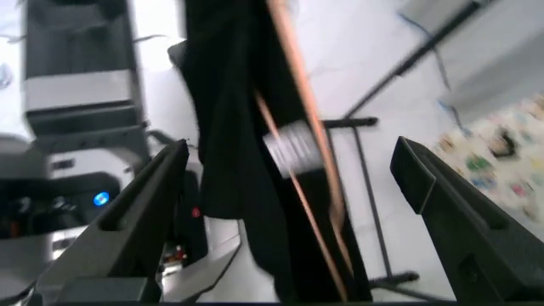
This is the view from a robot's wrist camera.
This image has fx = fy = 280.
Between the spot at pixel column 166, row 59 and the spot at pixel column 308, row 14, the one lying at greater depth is the spot at pixel column 308, row 14.
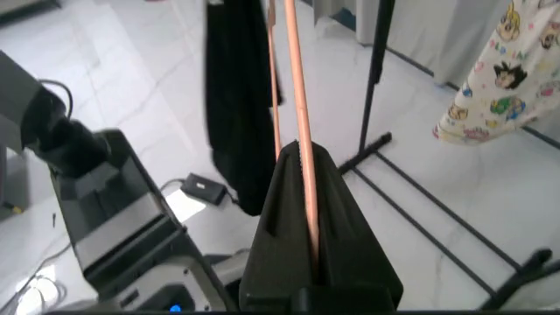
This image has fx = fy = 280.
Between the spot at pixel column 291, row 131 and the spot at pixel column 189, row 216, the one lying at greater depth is the spot at pixel column 291, row 131.
